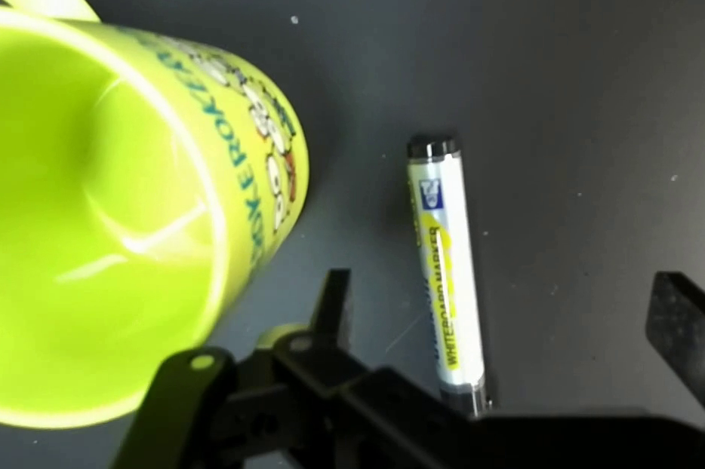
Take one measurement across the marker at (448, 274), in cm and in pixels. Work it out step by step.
True size: about 1.7 cm
Edge pixels: (425, 277), (473, 272)
Size in pixels = sqrt((473 - 425)^2 + (277 - 272)^2) = 48 px
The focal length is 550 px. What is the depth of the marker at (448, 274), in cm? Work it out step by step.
Depth = focal length * true size / size in pixels = 550 * 1.7 / 48 = 19.5 cm
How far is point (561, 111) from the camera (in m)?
0.195
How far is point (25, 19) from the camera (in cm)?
9.9
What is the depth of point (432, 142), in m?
0.186
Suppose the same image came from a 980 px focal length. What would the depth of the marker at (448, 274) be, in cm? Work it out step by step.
Depth = focal length * true size / size in pixels = 980 * 1.7 / 48 = 34.7 cm
